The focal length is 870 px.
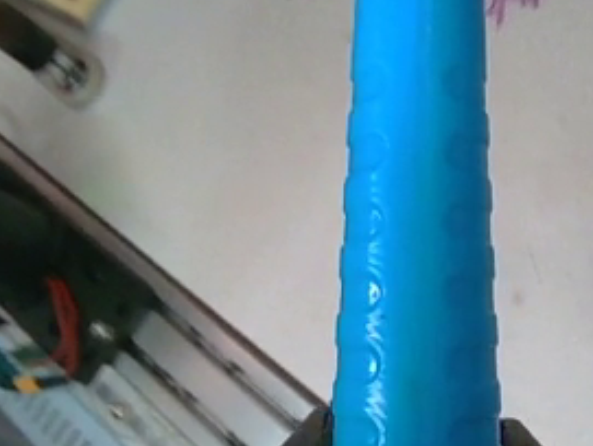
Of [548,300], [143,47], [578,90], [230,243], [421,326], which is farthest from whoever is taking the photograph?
[143,47]

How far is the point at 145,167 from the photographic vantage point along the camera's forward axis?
1.892 feet

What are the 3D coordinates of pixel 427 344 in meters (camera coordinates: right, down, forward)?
(0.016, 0.015, 0.105)

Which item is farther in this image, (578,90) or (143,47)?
(143,47)

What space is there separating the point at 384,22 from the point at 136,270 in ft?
1.472

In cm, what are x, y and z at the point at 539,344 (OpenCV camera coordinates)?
(11.7, 5.8, 40.6)

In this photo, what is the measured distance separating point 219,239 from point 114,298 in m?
0.073

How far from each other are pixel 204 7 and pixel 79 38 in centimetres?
10.2

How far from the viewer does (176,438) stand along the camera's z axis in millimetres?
491

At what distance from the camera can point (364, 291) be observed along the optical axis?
0.359 ft

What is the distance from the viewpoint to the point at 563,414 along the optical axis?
38.7 cm

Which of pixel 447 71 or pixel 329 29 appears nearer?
pixel 447 71

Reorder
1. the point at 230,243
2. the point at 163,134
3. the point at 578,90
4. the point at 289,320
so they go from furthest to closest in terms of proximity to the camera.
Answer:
the point at 163,134 → the point at 230,243 → the point at 289,320 → the point at 578,90

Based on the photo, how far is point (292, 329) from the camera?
47.9 cm

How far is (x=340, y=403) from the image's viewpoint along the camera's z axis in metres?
0.109

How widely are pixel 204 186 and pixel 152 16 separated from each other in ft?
0.470

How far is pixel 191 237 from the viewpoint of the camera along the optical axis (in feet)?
1.762

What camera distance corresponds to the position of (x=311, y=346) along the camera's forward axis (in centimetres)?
46.9

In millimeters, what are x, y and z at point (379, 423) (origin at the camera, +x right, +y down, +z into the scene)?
(10, 24, 103)

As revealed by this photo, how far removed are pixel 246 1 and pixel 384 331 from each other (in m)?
0.503

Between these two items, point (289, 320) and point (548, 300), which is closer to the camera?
point (548, 300)

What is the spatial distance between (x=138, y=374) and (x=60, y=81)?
214 mm

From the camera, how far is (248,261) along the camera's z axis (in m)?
0.510
